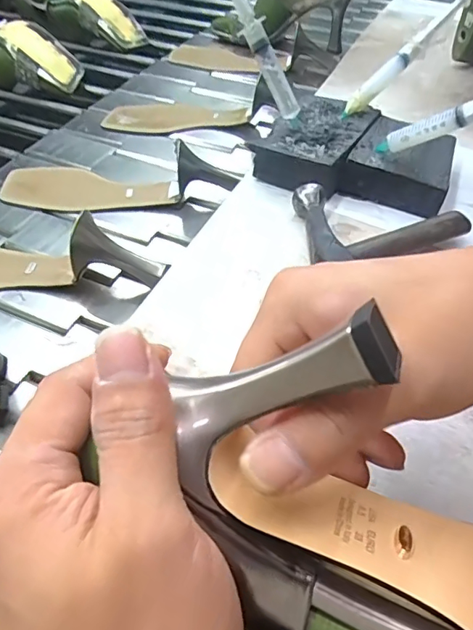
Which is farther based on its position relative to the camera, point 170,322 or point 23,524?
point 170,322

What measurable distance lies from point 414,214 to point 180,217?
23.6 cm

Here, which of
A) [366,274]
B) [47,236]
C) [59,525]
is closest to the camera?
[59,525]

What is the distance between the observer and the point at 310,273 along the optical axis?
7.91 inches

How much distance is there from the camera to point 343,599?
156 mm

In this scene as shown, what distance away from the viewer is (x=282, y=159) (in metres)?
0.444

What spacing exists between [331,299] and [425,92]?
1.709ft

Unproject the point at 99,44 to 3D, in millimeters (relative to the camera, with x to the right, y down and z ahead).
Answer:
(-221, -437, 833)

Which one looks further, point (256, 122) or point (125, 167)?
point (256, 122)

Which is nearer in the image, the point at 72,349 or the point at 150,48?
the point at 72,349

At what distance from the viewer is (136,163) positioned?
0.601 m

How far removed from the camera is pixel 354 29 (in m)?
0.931

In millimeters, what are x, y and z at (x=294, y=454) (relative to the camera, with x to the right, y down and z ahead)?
(18, 43, 155)

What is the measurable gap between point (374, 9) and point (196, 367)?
0.985m

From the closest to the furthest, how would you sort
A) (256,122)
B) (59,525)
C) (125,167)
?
(59,525) < (125,167) < (256,122)

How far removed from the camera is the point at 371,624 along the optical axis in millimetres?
153

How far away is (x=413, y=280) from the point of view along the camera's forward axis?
18.6 cm

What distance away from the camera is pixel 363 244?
38.3 cm

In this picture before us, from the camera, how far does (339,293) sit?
0.612ft

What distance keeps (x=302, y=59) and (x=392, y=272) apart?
687 mm

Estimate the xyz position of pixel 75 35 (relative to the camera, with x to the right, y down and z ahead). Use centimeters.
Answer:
(-26.5, -45.9, 84.6)

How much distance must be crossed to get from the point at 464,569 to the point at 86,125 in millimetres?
645

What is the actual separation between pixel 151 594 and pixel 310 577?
57mm
